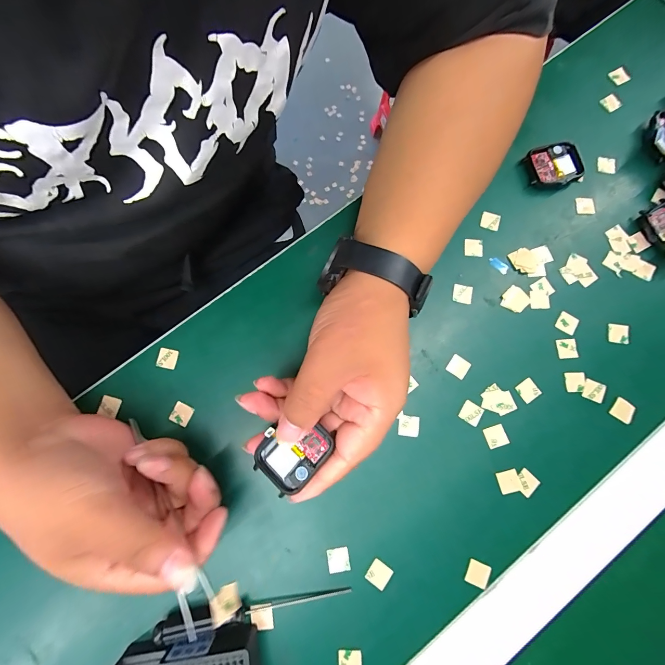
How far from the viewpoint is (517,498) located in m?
0.238

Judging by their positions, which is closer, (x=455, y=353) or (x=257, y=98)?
(x=257, y=98)

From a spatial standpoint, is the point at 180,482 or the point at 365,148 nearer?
the point at 180,482

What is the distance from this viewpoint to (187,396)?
0.838 ft

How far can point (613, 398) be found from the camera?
0.251 meters

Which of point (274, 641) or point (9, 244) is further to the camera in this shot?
point (9, 244)

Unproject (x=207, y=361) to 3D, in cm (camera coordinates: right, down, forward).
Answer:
(-10.3, 2.4, 26.2)

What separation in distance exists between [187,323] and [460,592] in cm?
29.0

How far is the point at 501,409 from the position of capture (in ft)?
0.821

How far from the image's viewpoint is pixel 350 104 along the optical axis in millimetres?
1141

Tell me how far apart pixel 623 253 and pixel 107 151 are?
40.7cm

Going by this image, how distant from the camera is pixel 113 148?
0.696ft

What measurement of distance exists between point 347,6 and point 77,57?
174 mm

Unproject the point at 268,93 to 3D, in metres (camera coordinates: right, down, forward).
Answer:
(-0.043, -0.162, 0.216)

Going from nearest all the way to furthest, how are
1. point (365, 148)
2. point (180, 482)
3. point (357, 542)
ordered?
point (180, 482)
point (357, 542)
point (365, 148)

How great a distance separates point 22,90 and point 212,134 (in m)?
0.091

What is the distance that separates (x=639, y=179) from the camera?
0.953 ft

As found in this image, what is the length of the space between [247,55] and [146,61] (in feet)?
0.177

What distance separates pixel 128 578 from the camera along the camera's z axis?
180mm

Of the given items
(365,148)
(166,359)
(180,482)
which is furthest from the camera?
(365,148)

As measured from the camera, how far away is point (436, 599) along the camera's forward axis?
22.6cm

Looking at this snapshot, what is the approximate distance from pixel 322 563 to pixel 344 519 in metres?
0.033

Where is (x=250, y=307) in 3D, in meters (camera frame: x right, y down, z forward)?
(-0.069, -0.021, 0.268)
